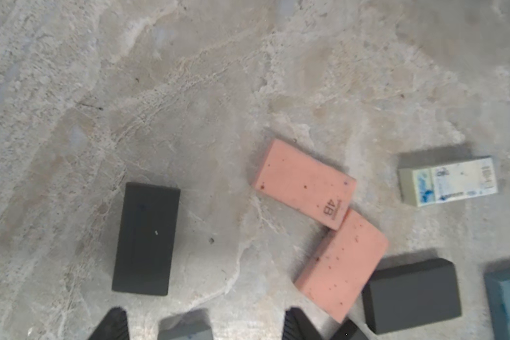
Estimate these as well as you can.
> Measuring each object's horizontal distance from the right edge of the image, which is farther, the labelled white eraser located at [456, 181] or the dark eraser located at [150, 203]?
the dark eraser
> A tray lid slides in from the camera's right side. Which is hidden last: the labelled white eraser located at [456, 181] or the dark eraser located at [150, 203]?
the dark eraser
